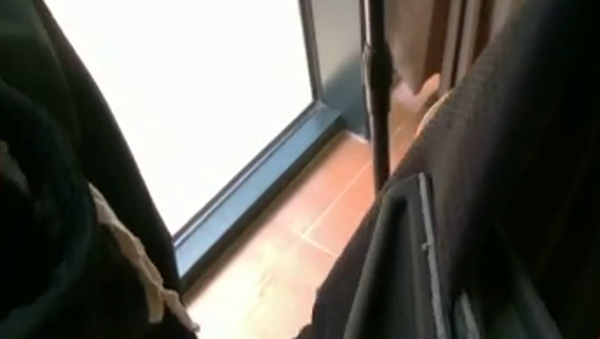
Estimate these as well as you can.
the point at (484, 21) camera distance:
139 cm
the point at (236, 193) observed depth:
147 cm
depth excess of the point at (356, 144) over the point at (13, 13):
120 cm
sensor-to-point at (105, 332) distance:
33 cm
